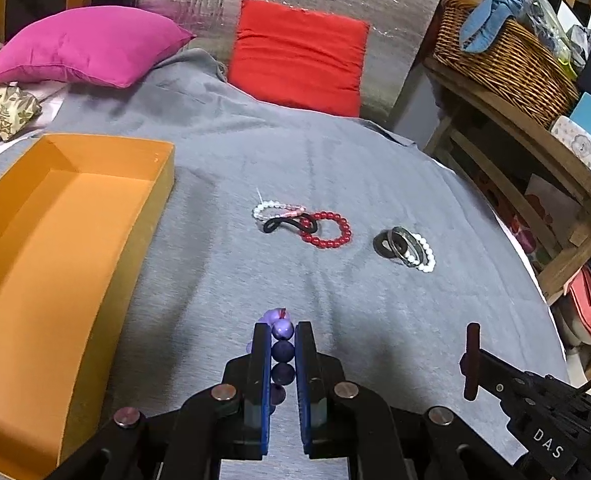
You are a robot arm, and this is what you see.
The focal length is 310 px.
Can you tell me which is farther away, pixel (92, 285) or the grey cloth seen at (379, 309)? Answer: the grey cloth seen at (379, 309)
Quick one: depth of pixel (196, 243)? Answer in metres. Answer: around 0.321 m
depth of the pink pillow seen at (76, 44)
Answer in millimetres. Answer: around 351 mm
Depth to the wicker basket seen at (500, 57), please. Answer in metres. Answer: around 0.551 m
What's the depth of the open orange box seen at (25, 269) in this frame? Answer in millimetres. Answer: around 223 mm
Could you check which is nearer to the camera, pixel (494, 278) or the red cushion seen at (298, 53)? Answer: pixel (494, 278)
